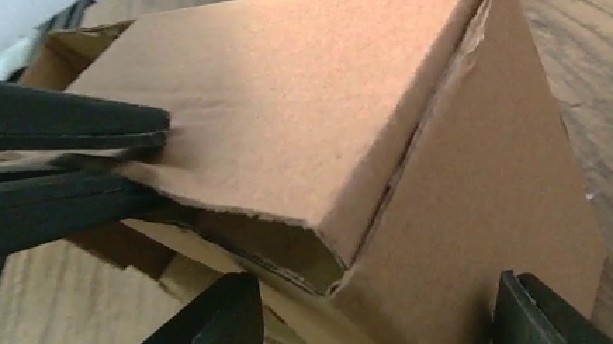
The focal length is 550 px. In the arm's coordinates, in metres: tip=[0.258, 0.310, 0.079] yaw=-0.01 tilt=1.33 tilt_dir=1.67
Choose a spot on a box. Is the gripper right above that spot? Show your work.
Box: pixel (317, 93)
Where the gripper would land: (377, 305)
Offset right in the image ≈ 0.007 m (measured in the arm's xy plane; from this camera angle, the point appears left of the landing spot)
Offset up in the image ≈ 0.015 m
Image right, in the arm's axes = (cos(yaw), sin(yaw)) = (cos(-0.01), sin(-0.01)) = (1.000, -0.010)
Image up, in the arm's axes = (-sin(yaw), cos(yaw)) = (0.010, 1.000)
Move = offset right * image right + offset up * image up = 0.007 * (1.000, -0.010) + 0.015 * (0.010, 1.000) = (0.007, 0.015) m
Goal = tip + move = (0.258, 0.310) + (0.007, 0.015) = (0.265, 0.325) m
Length of the move = sqrt(0.007^2 + 0.015^2) = 0.017 m
Lined up (within 0.02 m)? 0.017 < 0.02, so yes
